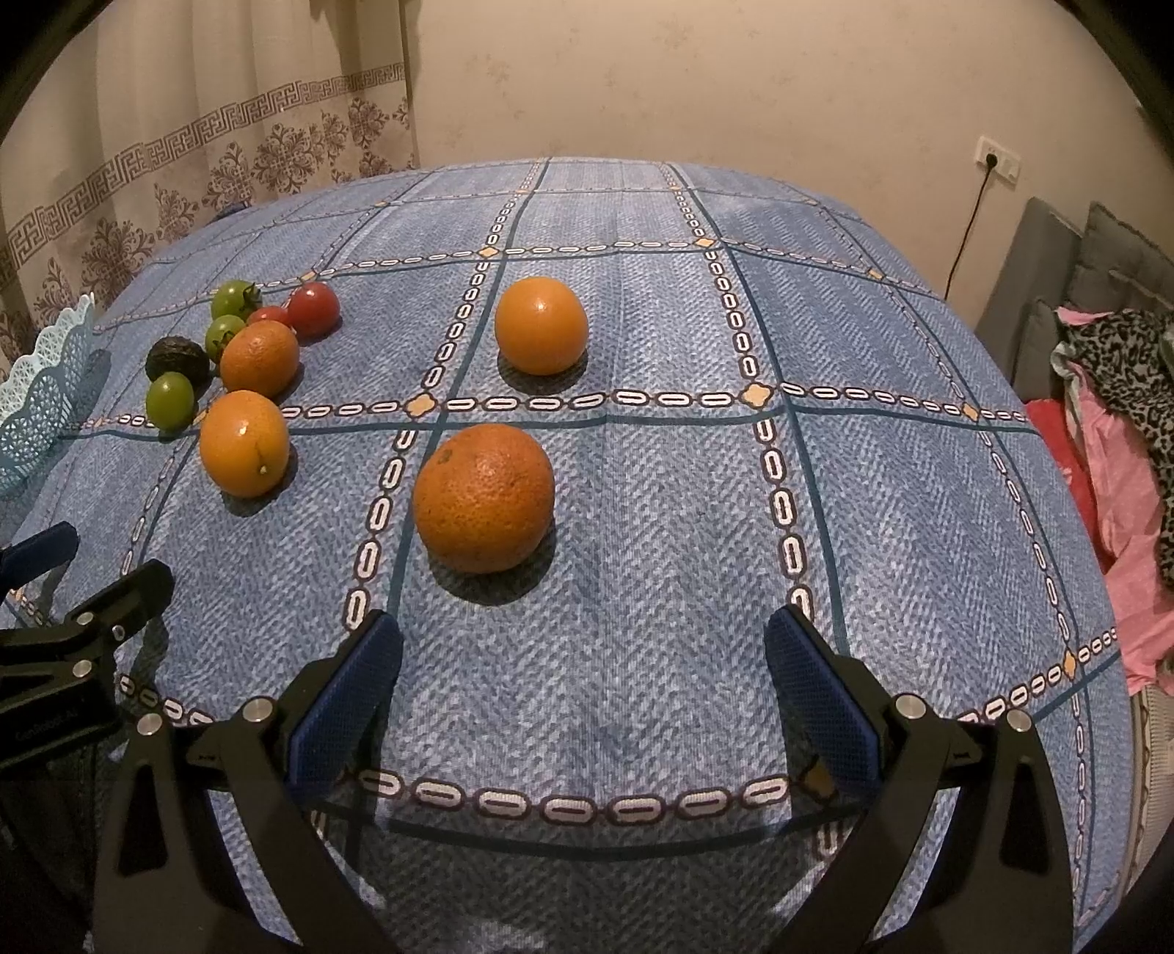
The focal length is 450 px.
Q1. Sorting the image centre and the big orange at (242, 432) by x descending, which comes first, the centre or the object?
A1. the centre

Q2. Assuming the lens faces south, is the large round orange at (483, 498) east or west of the big orange at (242, 432)?
A2. west

